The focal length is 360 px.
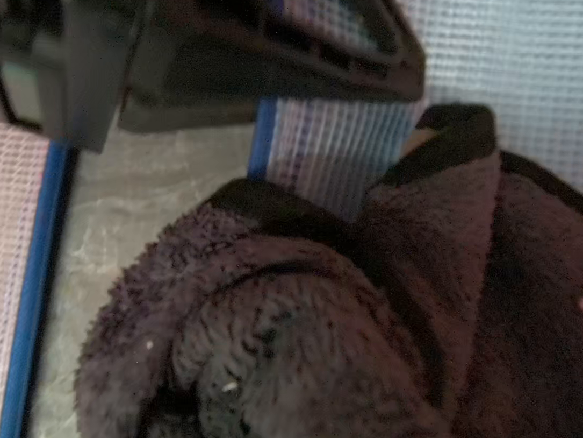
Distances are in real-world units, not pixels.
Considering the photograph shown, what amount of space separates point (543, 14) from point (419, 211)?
7.2 centimetres

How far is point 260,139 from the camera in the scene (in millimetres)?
113

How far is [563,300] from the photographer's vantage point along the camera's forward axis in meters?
0.093

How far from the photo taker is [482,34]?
0.359 ft

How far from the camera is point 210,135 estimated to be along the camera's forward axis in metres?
0.121

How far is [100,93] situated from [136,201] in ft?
0.193

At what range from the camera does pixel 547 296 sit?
94 millimetres

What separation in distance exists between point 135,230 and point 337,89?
7.7 centimetres

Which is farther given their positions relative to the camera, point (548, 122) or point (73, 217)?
point (73, 217)

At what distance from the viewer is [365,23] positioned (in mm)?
106

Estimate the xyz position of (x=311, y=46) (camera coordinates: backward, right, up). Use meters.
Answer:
(-0.086, 0.005, 0.037)

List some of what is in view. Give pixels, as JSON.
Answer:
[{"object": "dark fuzzy microfibre cloth", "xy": [339, 333]}]

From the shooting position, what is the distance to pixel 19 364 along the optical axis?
0.118 meters

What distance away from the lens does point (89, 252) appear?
12.2cm

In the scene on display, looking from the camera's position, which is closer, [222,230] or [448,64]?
[222,230]

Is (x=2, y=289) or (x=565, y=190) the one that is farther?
(x=2, y=289)

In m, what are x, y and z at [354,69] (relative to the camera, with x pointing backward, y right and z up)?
(-0.096, 0.016, 0.036)

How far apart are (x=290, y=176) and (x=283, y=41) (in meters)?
0.040
